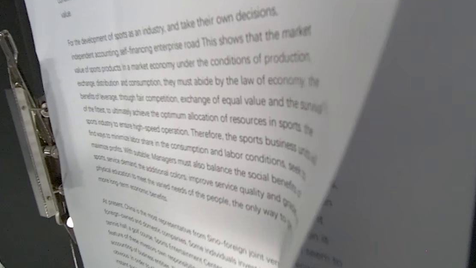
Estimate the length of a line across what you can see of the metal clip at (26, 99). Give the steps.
Real size ≈ 11.2 cm
Edges: (8, 31), (59, 224)
Size in the image = sqrt((59 - 8)^2 + (224 - 31)^2) = 200 px
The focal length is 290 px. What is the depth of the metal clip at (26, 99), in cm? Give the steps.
Distance from the camera = focal length * real size / size in the image = 290 * 11.2 / 200 = 16.2 cm
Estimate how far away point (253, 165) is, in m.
0.103
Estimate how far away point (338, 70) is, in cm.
7.9
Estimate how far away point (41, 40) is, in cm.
16.2
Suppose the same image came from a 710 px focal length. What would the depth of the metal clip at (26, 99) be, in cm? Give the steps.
Distance from the camera = focal length * real size / size in the image = 710 * 11.2 / 200 = 39.8 cm
